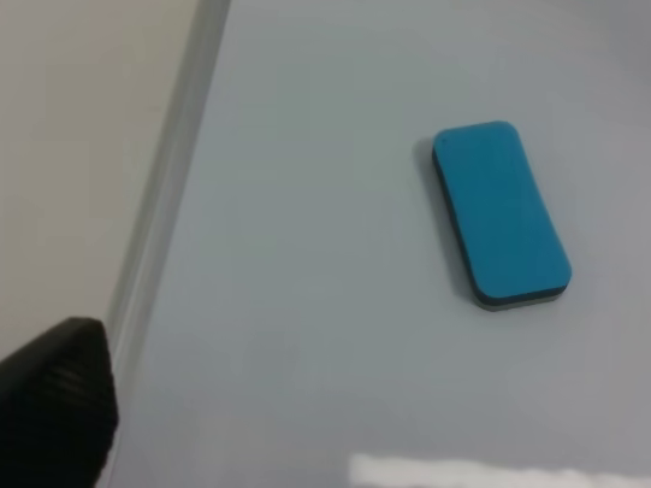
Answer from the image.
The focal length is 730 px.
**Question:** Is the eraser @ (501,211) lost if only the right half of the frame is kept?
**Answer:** no

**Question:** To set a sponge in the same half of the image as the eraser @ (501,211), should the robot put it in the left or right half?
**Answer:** right

